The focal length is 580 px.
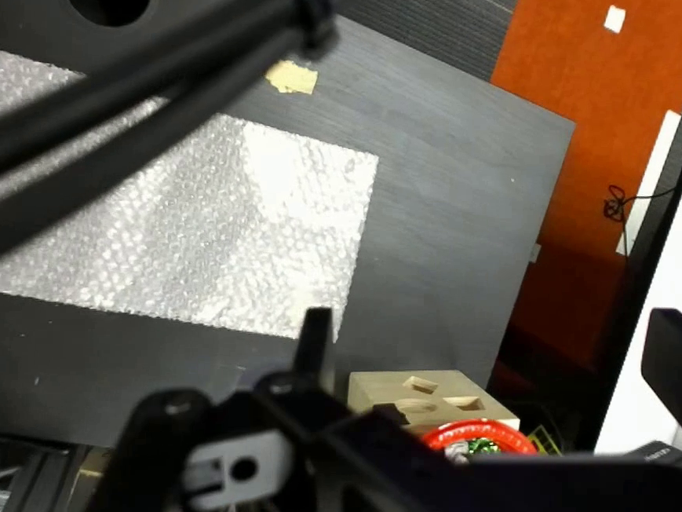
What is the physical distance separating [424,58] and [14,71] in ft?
1.293

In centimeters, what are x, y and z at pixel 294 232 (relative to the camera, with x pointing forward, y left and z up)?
(62.0, 4.9, 2.5)

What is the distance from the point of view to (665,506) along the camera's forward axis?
0.271 ft

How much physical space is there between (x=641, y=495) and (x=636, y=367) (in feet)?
3.037

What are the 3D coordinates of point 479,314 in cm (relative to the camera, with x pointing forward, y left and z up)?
(70.1, -17.2, -7.2)

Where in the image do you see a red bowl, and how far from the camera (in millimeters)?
(474, 427), 510 millimeters

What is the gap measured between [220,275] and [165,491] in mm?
529

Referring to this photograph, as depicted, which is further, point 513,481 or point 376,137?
point 376,137

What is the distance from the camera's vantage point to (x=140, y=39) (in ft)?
1.829

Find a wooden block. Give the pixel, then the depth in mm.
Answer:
[451,384], 658 mm

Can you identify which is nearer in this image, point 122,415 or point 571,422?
point 122,415

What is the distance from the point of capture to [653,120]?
1.608 m

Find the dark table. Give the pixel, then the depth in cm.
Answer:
(451, 238), 67.5 cm

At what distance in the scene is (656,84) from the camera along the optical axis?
5.213 feet

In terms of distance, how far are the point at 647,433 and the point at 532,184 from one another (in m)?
0.522

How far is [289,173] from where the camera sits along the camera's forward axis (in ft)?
1.991

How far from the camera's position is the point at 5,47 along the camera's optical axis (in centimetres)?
53.1

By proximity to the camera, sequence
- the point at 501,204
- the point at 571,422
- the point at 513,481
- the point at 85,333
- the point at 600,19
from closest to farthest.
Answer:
the point at 513,481 → the point at 85,333 → the point at 501,204 → the point at 571,422 → the point at 600,19

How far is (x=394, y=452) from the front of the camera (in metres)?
0.088

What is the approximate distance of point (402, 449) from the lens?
0.089 meters

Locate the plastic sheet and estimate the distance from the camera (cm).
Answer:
(225, 222), 59.9 cm
